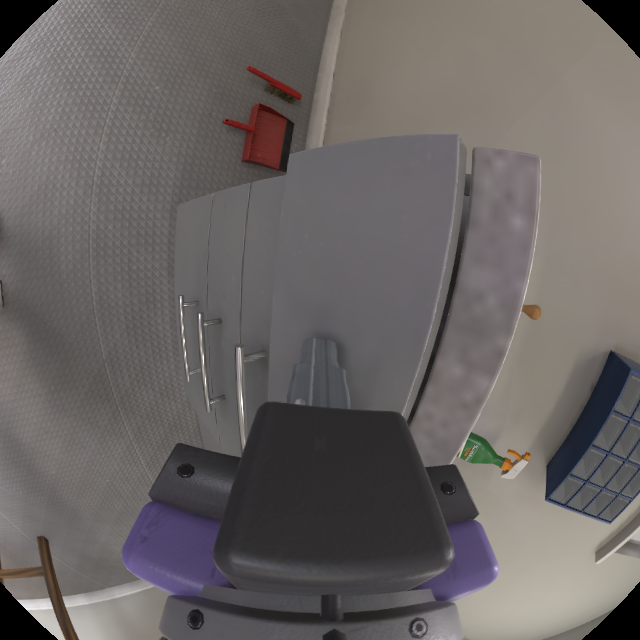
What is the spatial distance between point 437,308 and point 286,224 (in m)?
0.13

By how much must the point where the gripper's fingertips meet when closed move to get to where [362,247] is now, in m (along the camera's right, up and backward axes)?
(0.026, 0.062, 0.028)

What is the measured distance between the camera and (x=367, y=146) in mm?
122

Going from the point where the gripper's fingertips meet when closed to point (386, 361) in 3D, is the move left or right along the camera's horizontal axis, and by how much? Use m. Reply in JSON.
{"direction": "right", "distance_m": 0.040}

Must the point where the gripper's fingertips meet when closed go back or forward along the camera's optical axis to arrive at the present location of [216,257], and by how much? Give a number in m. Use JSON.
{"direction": "forward", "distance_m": 0.215}

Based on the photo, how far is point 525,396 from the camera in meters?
0.51

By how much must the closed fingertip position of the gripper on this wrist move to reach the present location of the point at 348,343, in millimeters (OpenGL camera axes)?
(19, 5, 10)

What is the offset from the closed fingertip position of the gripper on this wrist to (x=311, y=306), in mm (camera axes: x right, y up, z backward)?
(-5, 30, -9)

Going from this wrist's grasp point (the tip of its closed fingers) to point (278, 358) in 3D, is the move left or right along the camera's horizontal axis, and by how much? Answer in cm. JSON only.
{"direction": "left", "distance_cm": 3.5}

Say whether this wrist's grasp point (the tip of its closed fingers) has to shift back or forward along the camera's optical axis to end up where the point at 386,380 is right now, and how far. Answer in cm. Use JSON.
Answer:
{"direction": "back", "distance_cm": 2.6}

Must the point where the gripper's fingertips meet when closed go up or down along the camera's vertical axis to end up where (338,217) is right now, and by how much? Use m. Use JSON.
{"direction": "up", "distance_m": 0.085}

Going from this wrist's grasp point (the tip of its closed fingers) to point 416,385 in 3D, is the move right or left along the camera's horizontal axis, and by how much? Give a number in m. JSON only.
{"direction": "right", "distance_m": 0.057}

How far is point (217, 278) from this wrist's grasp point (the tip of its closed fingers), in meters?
0.29

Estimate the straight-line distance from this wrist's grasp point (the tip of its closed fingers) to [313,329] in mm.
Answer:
18

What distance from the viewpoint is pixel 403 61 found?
52.8 cm

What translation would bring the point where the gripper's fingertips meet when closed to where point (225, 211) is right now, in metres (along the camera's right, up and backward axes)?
(-0.146, 0.190, -0.177)

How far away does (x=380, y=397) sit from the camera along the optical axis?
0.15 m

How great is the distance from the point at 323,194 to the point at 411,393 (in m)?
0.14

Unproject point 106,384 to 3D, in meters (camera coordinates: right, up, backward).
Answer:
(-0.750, -0.227, -0.628)

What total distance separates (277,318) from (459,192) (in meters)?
0.16
